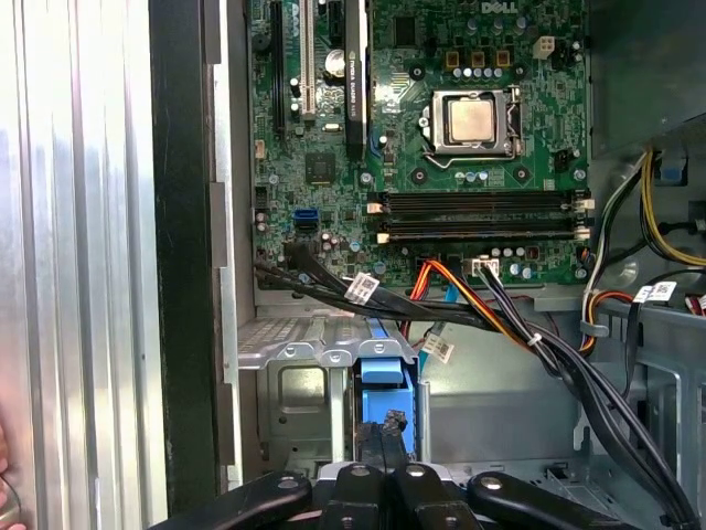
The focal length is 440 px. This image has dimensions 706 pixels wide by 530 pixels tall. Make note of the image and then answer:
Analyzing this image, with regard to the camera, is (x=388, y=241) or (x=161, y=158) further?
(x=388, y=241)

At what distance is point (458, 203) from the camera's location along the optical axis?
31.1 cm

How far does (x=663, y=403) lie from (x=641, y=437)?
108 millimetres

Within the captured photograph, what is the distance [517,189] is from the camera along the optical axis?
31.9cm

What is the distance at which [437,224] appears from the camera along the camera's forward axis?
0.310m

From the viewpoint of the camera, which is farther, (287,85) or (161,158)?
(287,85)

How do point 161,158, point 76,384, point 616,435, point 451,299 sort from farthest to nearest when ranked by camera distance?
point 76,384
point 451,299
point 616,435
point 161,158

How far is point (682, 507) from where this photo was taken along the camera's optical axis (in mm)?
210

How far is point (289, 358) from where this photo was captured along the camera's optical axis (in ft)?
0.577

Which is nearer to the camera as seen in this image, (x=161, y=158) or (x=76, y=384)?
(x=161, y=158)

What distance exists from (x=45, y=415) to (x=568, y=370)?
1.235 ft

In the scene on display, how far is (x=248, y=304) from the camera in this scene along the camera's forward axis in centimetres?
30.0

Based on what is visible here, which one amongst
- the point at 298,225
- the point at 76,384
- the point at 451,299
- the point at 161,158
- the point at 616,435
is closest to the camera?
the point at 161,158

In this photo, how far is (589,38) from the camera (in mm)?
319

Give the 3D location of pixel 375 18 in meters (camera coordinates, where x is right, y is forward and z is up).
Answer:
(0.016, 0.314, 0.182)

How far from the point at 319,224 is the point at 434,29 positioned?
165 mm

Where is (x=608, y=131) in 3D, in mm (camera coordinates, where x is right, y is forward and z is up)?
(183, 309, 99)

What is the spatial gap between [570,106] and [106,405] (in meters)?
0.417

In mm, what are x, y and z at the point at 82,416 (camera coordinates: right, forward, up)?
(-209, 332, -113)

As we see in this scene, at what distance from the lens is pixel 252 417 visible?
30.9 centimetres

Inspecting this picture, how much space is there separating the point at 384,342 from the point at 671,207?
0.290 metres

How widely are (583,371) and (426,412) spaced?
0.384ft

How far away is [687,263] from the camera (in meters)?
0.285
